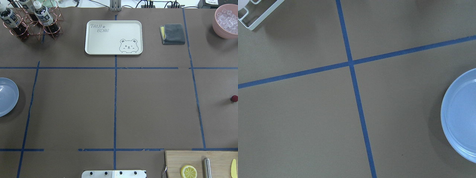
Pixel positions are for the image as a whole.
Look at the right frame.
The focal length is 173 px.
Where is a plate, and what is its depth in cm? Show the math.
Position in the image: (461, 114)
Opposite edges: (458, 77), (458, 152)
Size in pixels = 152 - 77 = 75 px
Real size ~ 15.3 cm
Distance from the camera = focal length * real size / size in pixels = 173 * 15.3 / 75 = 35.3 cm
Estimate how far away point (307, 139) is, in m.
0.374
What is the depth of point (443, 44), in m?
0.380
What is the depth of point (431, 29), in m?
0.382
